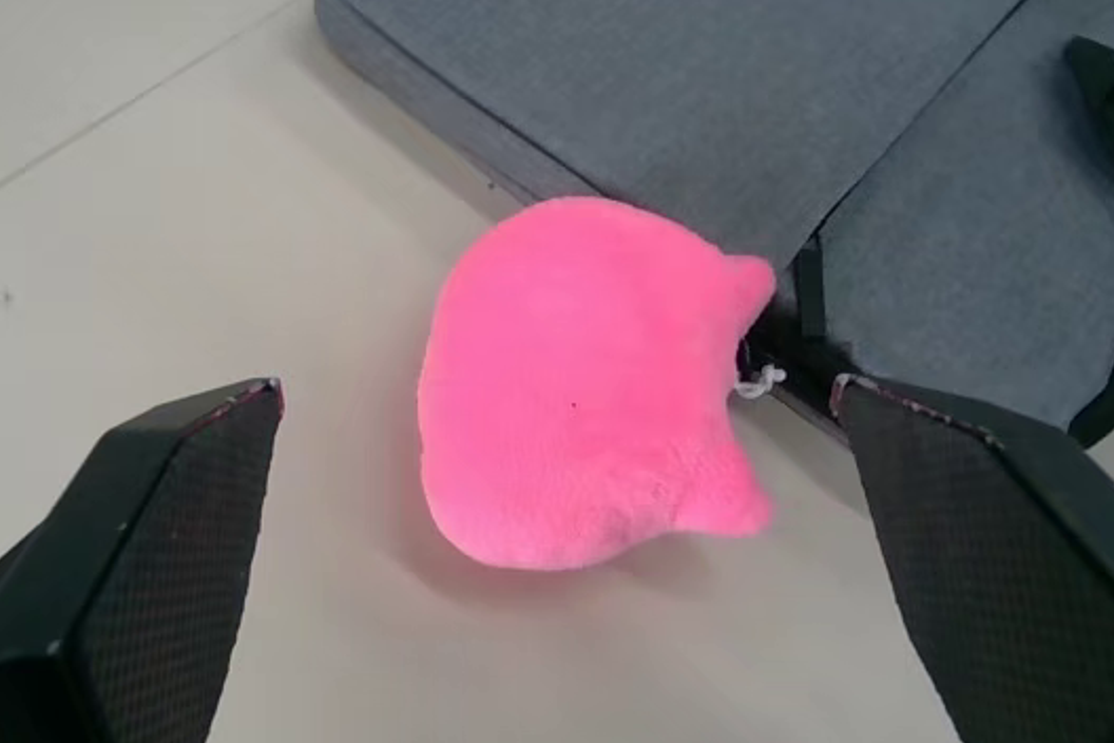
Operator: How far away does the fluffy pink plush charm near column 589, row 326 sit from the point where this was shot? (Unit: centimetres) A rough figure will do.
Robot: The fluffy pink plush charm near column 589, row 326 sits about 21cm away.
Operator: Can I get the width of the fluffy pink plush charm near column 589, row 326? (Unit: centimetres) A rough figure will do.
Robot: roughly 8cm
